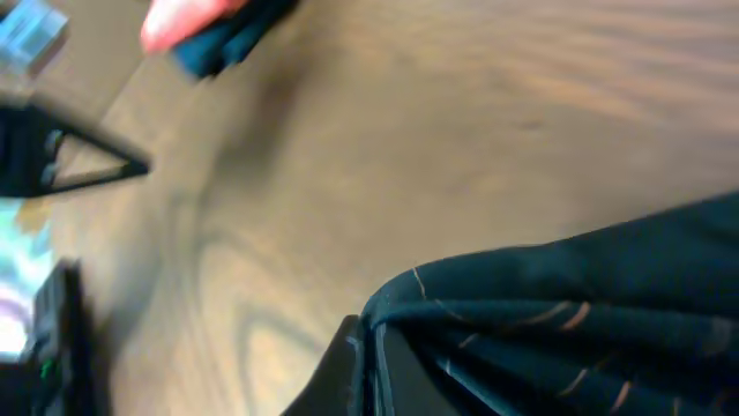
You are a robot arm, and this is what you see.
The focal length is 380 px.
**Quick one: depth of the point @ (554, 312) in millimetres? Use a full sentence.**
Looking through the camera, the point @ (554, 312) is about 147 mm away.

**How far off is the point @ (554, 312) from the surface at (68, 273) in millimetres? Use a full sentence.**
A straight line from the surface at (68, 273) to the point @ (554, 312) would be 571 mm long.

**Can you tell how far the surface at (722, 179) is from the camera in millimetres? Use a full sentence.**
Looking through the camera, the surface at (722, 179) is about 143 mm away.

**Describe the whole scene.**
A close, tilted view shows a brown wood-grained surface with a dark, folded piece of fabric at the lower right. Blurry black shapes come in from the left, and something pink and dark sits near the top. Much of the picture is out of focus.

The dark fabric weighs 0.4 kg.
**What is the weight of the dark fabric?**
0.4 kg

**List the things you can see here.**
A dark cloth with light stitch-like marks, a wooden surface, some blurry black objects, and a pink and dark item near the top.

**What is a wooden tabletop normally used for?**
Holding things and working on

